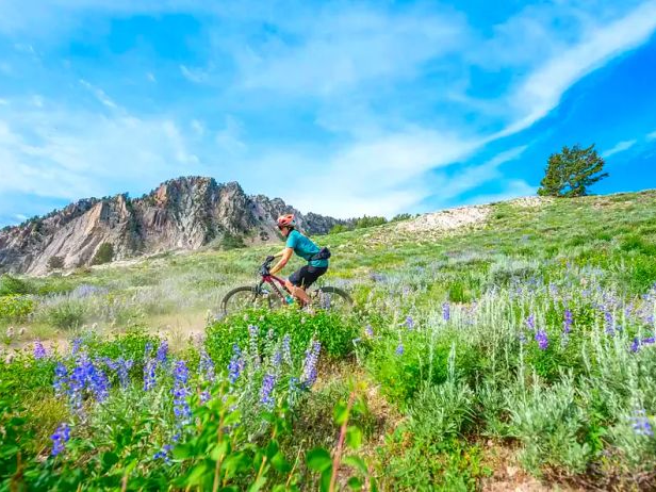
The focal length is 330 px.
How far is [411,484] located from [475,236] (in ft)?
79.3

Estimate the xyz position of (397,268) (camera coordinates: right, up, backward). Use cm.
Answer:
(296, -98, -1386)

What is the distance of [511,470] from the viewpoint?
2411 mm

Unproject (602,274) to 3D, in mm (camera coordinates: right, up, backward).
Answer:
(5665, -588, -6574)

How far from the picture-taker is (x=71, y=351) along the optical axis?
15.8 ft

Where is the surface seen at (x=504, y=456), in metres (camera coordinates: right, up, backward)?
(1.38, -1.64, -2.53)

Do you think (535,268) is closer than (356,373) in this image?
No

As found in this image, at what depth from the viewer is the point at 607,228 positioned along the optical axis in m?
15.7

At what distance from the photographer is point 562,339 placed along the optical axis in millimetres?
3299

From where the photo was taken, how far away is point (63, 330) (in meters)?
7.92

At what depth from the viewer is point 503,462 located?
2481mm

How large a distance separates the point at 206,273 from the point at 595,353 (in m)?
15.2

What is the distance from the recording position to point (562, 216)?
26686mm

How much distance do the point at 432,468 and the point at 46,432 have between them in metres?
3.47

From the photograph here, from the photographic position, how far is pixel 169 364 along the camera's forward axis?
13.0 feet

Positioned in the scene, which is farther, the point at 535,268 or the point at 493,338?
the point at 535,268

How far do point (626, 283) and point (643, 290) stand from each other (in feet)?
1.60

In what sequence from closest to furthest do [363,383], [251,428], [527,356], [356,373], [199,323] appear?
[363,383], [251,428], [527,356], [356,373], [199,323]

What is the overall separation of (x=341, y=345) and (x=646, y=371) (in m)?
3.27

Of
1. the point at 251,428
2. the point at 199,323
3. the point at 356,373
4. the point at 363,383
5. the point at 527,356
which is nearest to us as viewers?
the point at 363,383

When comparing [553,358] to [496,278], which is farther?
[496,278]

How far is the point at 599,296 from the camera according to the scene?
469cm

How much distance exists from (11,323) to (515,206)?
136 feet
